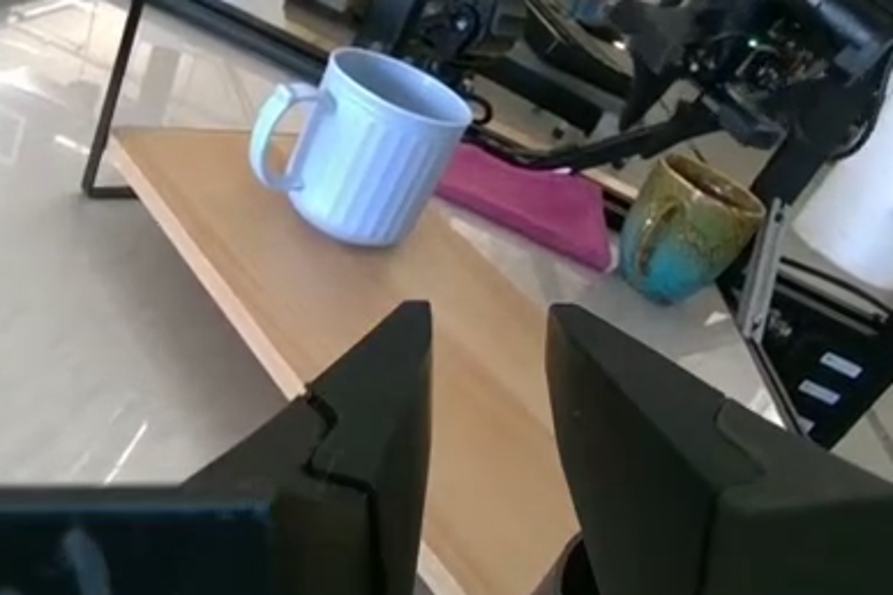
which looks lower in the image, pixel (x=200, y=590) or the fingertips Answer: pixel (x=200, y=590)
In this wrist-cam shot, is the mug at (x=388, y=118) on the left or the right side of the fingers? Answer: left
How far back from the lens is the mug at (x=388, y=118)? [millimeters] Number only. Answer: 380
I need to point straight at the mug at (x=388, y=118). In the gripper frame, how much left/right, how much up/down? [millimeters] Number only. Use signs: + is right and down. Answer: [-29, 34]
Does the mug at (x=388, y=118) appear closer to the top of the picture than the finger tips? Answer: yes
